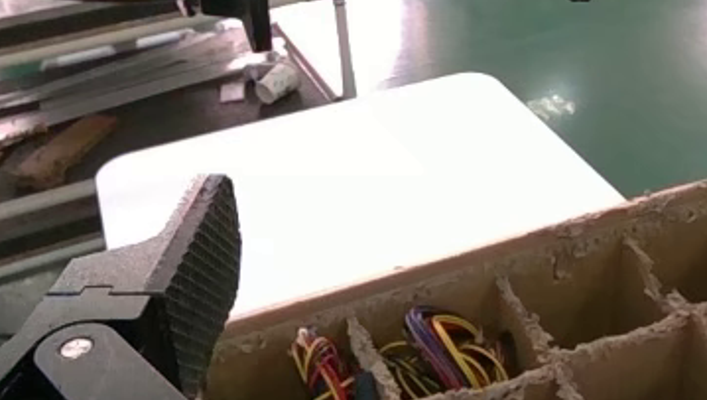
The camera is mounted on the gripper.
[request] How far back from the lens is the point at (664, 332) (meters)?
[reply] 0.506 m.
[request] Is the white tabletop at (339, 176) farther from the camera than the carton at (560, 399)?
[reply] Yes.
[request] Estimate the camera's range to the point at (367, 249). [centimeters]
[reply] 101.3 cm.
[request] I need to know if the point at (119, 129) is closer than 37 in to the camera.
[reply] No.
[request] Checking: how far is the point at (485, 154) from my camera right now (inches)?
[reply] 44.9 in.
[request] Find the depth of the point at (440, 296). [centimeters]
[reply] 53.8 cm.
